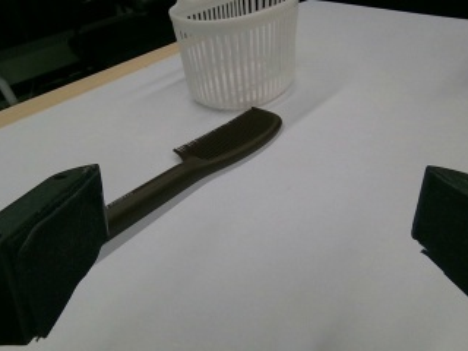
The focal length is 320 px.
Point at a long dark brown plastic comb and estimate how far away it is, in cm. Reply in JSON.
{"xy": [227, 144], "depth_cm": 27.9}
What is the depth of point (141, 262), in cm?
20.4
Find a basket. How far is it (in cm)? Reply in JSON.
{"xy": [236, 32], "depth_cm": 27.4}
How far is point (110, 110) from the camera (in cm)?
35.9
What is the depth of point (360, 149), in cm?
27.4
